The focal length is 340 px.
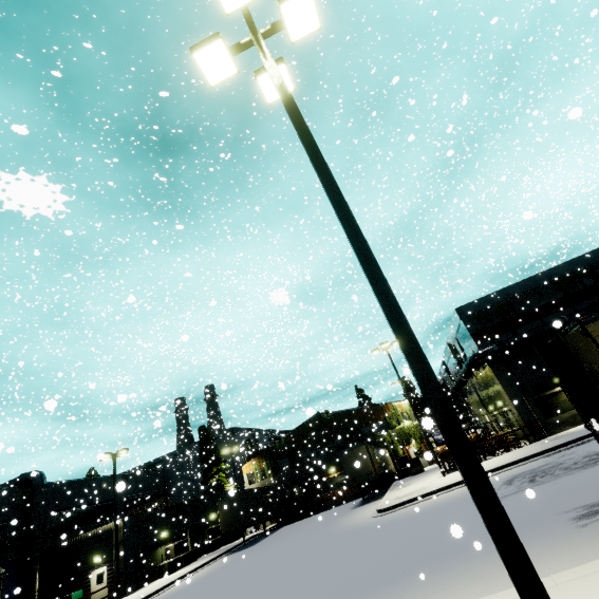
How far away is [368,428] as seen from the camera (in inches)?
1729

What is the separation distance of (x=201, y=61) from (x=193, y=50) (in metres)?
0.21

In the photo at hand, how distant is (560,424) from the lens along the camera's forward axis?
23527mm

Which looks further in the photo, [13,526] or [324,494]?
[324,494]

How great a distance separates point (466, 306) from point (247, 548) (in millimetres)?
27051

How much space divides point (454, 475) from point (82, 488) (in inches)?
1362

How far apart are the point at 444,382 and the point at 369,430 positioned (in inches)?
800

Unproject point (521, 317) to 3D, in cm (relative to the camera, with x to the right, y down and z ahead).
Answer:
(1810, 142, 2672)

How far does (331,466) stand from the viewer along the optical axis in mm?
43505

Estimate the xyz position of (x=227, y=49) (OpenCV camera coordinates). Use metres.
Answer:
(-1.31, -4.65, 6.13)

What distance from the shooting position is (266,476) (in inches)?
1810

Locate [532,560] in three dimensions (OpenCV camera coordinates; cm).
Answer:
(498, 552, 719)

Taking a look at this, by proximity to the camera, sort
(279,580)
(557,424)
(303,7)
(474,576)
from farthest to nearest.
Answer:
(557,424), (279,580), (474,576), (303,7)

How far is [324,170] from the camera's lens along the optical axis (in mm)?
4355

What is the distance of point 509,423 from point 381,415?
17112 mm

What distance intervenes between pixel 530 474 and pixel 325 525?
15.1m

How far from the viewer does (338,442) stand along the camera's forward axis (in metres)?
44.5

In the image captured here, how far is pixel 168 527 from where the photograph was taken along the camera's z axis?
32204mm

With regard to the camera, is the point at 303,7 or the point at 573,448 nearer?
the point at 303,7

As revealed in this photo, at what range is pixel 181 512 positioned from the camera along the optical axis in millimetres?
34347

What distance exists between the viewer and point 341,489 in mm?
42360

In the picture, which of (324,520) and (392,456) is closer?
(324,520)

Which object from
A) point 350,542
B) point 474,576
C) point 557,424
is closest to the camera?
point 474,576
